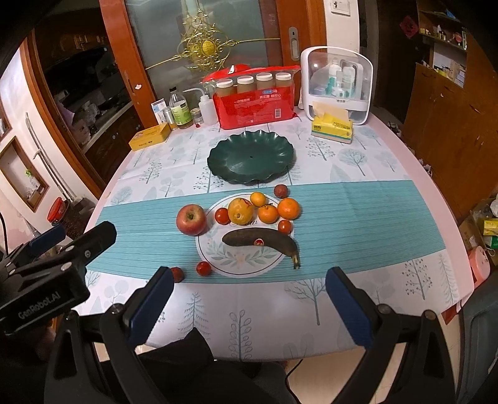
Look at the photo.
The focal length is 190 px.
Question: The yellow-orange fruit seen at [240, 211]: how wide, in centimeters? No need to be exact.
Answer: 5 cm

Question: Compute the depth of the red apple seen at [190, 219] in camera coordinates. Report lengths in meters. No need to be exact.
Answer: 0.37 m

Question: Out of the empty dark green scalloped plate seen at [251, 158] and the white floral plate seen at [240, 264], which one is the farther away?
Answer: The empty dark green scalloped plate

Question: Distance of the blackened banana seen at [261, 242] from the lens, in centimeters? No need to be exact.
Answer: 35 cm

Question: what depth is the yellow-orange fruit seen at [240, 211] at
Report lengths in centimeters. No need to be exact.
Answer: 37 cm

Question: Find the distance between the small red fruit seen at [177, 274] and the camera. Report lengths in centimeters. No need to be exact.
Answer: 33 cm

